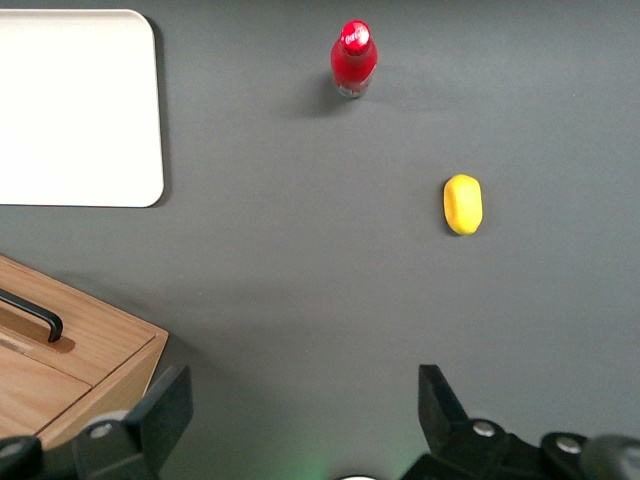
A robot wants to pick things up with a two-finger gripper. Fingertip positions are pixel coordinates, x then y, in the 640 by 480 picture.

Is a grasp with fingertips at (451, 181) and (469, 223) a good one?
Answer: No

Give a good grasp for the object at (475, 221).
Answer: [[436, 206], [483, 202]]

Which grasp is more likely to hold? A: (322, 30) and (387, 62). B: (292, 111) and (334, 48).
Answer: A

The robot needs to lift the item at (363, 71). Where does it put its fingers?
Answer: [[329, 21], [379, 76]]

